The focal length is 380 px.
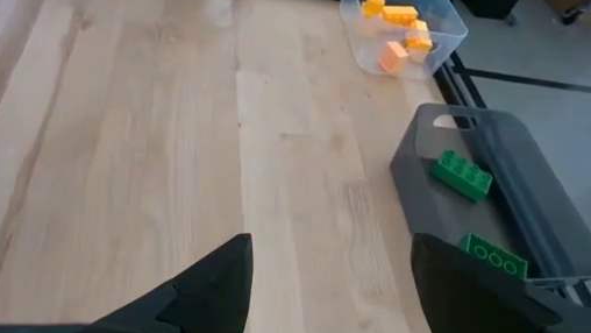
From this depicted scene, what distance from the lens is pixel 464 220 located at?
1.355 ft

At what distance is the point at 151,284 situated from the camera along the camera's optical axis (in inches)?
11.60

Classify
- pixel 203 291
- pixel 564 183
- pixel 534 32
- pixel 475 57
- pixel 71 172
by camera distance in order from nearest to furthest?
pixel 203 291, pixel 71 172, pixel 564 183, pixel 475 57, pixel 534 32

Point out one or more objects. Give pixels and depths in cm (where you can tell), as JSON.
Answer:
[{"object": "clear bin", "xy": [432, 25]}, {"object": "grey bin", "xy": [526, 205], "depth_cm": 40.4}]

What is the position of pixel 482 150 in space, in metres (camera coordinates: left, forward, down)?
(-0.228, 0.461, -0.019)

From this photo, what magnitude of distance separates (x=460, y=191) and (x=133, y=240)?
34.7cm

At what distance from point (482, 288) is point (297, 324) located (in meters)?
0.26

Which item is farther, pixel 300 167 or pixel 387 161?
pixel 387 161

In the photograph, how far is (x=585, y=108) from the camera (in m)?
2.31

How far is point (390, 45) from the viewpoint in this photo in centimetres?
51.1

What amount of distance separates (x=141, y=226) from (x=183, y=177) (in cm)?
6.2

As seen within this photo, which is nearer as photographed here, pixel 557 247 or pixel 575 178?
pixel 557 247

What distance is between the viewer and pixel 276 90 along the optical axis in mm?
469

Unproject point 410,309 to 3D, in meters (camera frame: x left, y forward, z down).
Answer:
(-0.104, 0.336, 0.130)

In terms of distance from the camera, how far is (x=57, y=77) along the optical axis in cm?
39.7

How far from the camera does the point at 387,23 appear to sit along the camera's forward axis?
491 millimetres

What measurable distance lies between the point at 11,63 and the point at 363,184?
0.39m

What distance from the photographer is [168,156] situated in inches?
14.61
